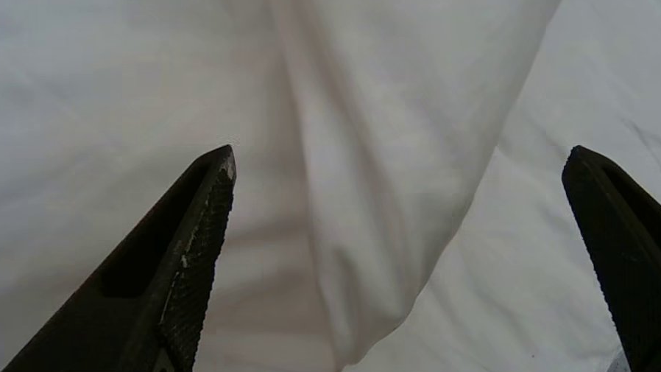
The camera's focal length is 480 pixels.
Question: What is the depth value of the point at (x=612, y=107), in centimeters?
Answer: 24.8 cm.

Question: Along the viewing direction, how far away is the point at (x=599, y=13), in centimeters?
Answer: 25.8 cm.

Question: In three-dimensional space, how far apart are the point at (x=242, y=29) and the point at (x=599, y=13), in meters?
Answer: 0.201 m.

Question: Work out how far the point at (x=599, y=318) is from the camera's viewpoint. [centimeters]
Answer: 23.5 cm.

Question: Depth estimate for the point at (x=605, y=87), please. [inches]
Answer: 9.8 in.

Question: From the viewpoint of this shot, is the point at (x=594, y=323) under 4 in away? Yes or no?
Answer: No.

